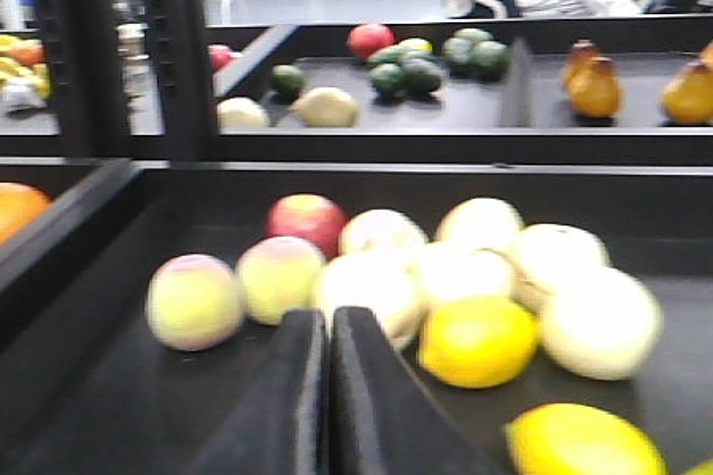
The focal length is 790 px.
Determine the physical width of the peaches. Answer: 7.8 cm
